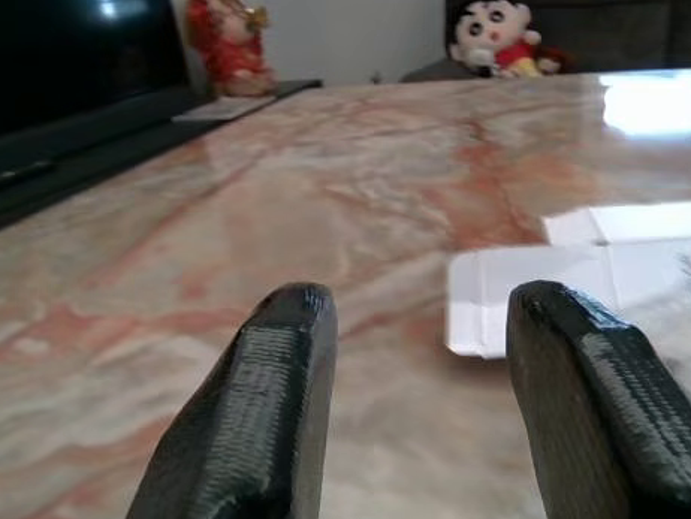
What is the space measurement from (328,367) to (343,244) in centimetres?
29.9

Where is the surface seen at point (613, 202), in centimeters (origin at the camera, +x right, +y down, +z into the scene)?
(17.4, -3.7, 38.4)

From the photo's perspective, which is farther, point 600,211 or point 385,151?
point 385,151

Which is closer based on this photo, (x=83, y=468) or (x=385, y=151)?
(x=83, y=468)

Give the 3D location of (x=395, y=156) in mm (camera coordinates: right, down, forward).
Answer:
(46, -94, 548)

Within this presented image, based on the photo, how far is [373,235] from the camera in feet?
1.274

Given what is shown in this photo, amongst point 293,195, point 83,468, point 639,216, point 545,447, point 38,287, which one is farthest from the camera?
point 293,195

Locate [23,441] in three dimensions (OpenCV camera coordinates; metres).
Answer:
(-0.130, 0.074, 0.252)

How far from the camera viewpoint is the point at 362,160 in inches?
21.51

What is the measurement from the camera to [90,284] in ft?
1.256

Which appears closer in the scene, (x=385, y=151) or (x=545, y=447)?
(x=545, y=447)

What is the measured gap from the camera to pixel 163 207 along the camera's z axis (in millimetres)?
509

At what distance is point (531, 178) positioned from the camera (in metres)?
0.447

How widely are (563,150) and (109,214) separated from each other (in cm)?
38.3

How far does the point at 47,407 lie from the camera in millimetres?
270

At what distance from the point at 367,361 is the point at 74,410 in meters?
0.127

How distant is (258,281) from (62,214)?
0.878 ft

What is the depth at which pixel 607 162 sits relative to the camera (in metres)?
0.461

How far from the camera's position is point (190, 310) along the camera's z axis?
0.332m

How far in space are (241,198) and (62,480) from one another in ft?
0.995

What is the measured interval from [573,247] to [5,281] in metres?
0.357

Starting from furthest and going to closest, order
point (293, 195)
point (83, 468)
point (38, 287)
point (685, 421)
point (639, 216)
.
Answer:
point (293, 195), point (38, 287), point (639, 216), point (83, 468), point (685, 421)

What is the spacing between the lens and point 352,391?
0.810 feet
